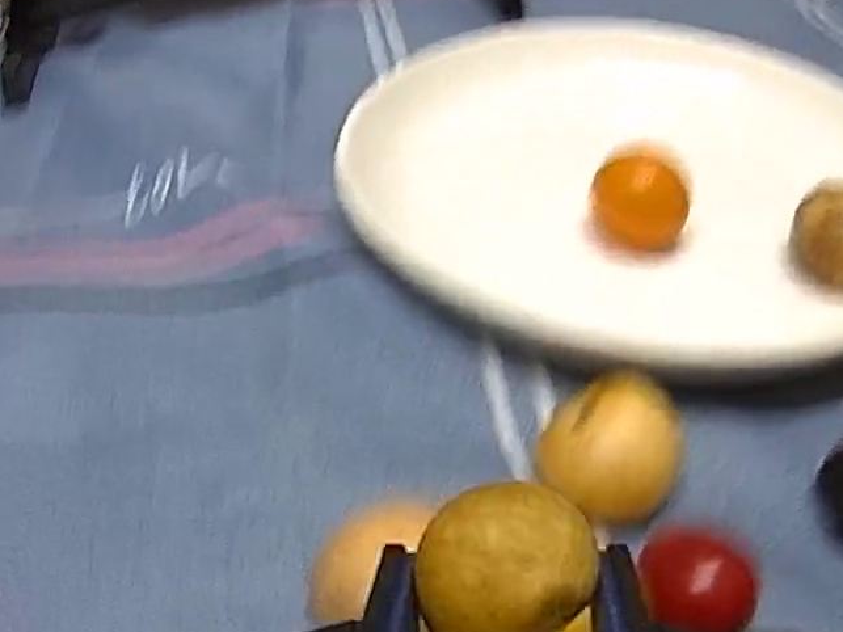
Give the horizontal direction the small orange fruit located at <643, 194> has to move in to be centred in the image. Answer: left
So the gripper opens to 90 mm. Is the small orange fruit located at <643, 194> narrow enough for it? Answer: yes
With the white plate located at <468, 159> as the reference, is the small orange fruit located at <643, 194> to its left or right in the image? Answer: right
